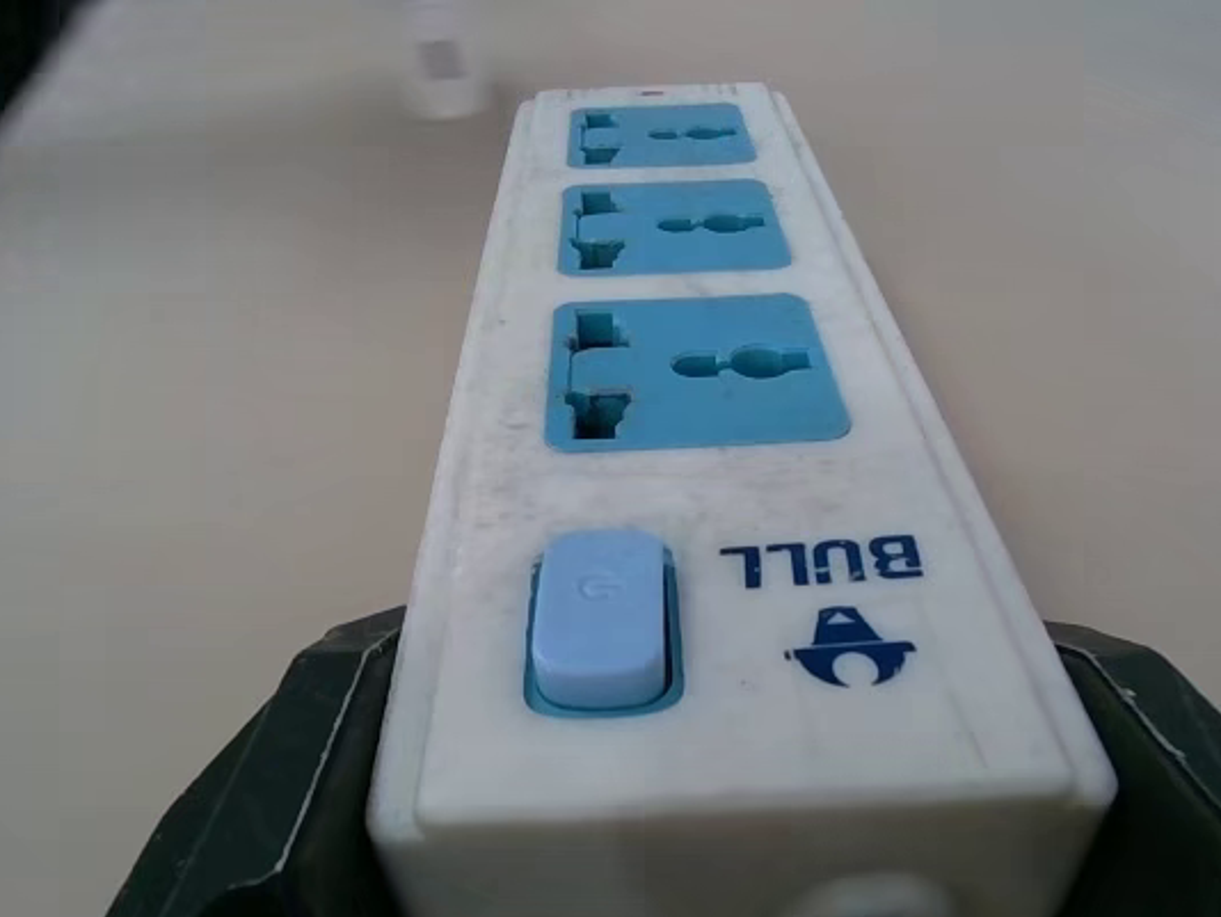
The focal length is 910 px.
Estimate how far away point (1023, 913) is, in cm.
7.2
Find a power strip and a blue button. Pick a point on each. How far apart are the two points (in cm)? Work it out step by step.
Power strip: pixel (732, 710), depth: about 6.9 cm
Blue button: pixel (595, 646), depth: about 7.1 cm
Difference across the image: about 1.2 cm
Depth difference = 7.1 - 6.9 = 0.2 cm
Distance = sqrt(difference across the image^2 + depth difference^2) = sqrt(1.2^2 + 0.2^2) = 1.2 cm
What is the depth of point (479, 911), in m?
0.069
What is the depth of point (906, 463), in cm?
9.0
